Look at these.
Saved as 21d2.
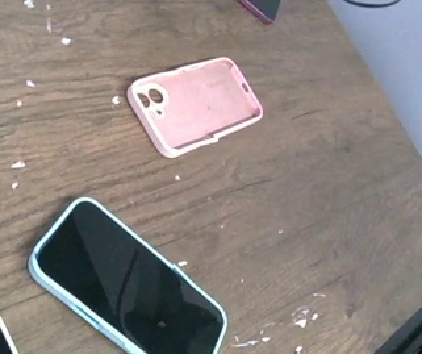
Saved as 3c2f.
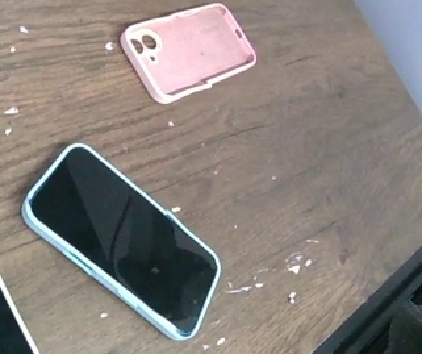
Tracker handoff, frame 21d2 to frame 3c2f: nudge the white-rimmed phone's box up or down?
up
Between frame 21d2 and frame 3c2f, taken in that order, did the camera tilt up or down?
down
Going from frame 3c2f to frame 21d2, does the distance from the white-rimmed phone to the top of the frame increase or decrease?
increase
